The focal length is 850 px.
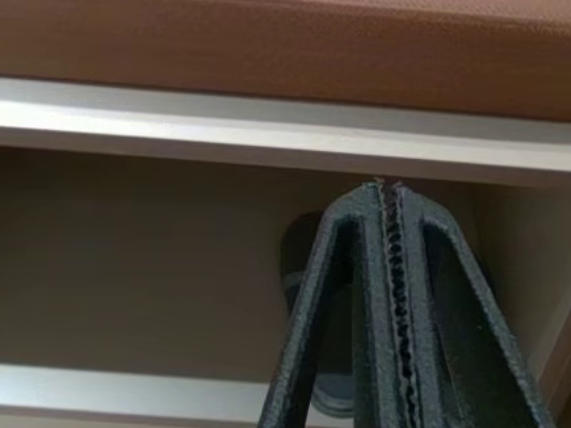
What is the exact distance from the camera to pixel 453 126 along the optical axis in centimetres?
63.0

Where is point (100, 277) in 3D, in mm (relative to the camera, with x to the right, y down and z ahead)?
(-209, 74, 965)

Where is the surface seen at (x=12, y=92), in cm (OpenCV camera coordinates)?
(-19.9, -8.7, 62.9)

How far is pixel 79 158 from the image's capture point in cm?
110.0

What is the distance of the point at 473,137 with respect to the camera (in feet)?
2.047

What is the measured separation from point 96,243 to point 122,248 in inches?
1.27

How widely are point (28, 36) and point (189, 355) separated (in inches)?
15.86

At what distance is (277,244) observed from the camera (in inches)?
39.91

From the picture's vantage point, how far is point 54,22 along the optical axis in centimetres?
60.8

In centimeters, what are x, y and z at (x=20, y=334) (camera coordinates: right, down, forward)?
(-28.3, 13.0, 90.7)

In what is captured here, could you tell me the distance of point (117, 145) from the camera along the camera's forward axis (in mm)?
610

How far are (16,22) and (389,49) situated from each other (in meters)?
0.264

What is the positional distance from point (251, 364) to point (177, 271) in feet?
0.499

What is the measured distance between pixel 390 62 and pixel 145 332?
17.46 inches

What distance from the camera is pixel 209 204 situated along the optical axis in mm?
1054

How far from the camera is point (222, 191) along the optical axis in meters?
1.070

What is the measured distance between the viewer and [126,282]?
0.960 metres

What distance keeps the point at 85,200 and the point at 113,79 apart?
435mm
